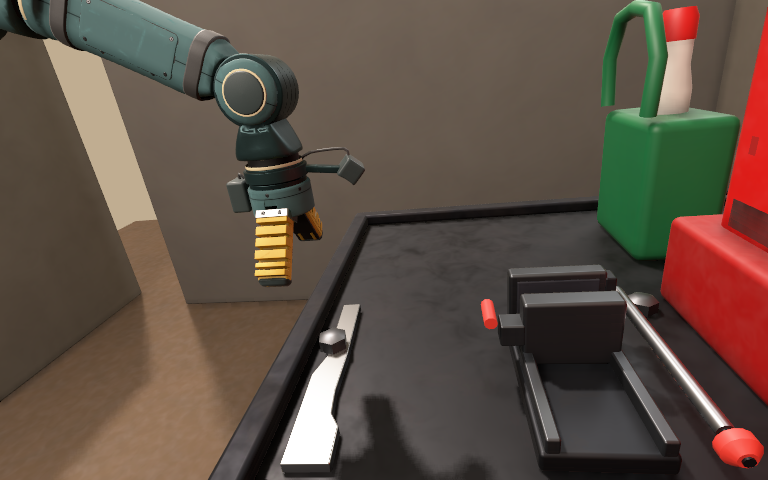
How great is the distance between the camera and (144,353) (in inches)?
81.07

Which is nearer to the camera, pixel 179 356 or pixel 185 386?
pixel 185 386

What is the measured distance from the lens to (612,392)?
46.3 cm

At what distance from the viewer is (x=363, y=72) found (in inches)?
72.44

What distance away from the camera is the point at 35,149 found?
6.736ft

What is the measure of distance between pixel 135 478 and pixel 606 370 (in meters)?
1.563

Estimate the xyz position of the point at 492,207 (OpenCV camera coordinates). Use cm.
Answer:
(28.5, -8.5, 107.2)

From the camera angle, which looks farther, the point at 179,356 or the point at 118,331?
the point at 118,331

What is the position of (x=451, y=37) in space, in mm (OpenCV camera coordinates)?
(288, -865, 1741)

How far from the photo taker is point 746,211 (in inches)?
20.21

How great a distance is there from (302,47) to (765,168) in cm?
176.0

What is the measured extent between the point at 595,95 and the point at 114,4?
6.062 ft

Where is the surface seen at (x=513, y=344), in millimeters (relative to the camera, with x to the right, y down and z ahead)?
(161, 130, 508)

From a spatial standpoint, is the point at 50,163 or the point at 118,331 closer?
the point at 50,163

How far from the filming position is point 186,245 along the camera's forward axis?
2.320 metres

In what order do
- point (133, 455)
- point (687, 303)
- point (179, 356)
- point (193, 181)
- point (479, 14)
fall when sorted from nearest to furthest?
point (687, 303) → point (133, 455) → point (479, 14) → point (179, 356) → point (193, 181)

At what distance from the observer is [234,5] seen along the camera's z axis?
1798 mm

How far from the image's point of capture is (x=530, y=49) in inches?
67.80

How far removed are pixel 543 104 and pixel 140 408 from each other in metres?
2.153

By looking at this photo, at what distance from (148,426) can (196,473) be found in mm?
370

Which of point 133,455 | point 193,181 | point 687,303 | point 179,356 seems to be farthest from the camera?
point 193,181

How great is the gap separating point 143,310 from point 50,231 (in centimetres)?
65.8

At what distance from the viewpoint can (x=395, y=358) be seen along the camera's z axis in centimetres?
60.0
